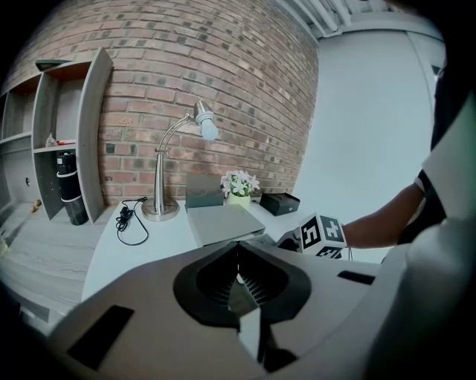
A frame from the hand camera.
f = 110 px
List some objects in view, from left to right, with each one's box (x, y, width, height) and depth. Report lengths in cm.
1. silver desk lamp: [141, 101, 77, 120]; 37.9 cm
2. gray box: [185, 174, 39, 36]; 48.6 cm
3. gray box: [187, 205, 79, 41]; 34.6 cm
4. white flower pot: [226, 193, 25, 16]; 56.7 cm
5. black box: [260, 193, 40, 23]; 57.7 cm

